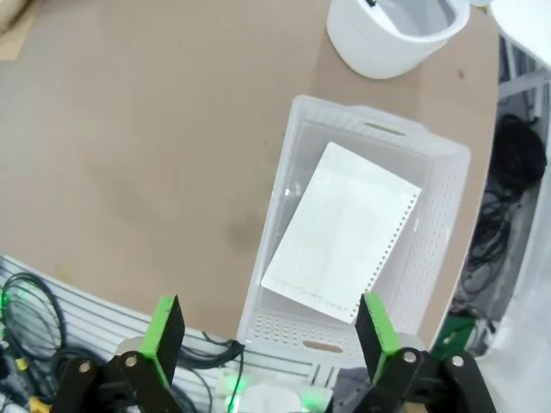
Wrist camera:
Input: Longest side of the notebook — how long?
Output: I make the notebook about 20.9 centimetres.
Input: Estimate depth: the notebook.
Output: Roughly 39.6 centimetres.
